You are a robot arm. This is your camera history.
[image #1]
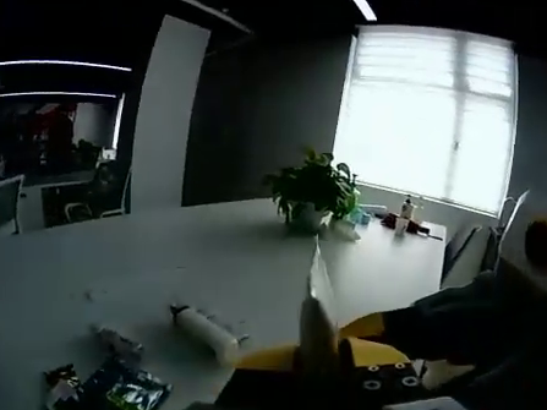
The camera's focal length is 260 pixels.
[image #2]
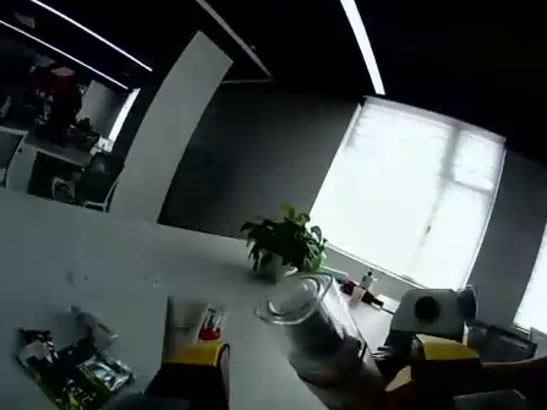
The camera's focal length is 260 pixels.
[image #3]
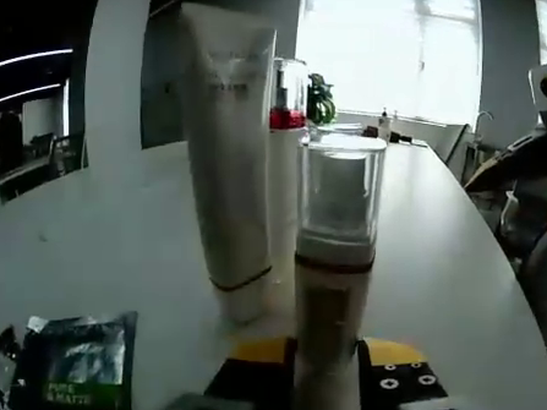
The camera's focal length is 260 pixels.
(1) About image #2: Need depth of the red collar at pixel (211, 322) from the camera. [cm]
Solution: 34.0 centimetres
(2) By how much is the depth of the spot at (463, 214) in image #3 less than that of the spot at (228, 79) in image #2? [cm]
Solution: 365.1 centimetres
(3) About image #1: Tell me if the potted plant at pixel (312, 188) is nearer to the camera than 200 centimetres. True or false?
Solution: true
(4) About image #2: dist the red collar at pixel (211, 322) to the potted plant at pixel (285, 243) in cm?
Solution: 79.3 centimetres
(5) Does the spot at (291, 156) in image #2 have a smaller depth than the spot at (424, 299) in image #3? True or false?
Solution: false
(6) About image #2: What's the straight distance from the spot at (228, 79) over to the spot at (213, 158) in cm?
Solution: 144.9 centimetres
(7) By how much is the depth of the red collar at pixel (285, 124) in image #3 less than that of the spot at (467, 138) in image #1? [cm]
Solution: 162.2 centimetres
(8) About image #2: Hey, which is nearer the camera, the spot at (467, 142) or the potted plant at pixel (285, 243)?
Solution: the potted plant at pixel (285, 243)
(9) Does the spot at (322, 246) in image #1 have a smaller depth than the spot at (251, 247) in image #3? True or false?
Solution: false
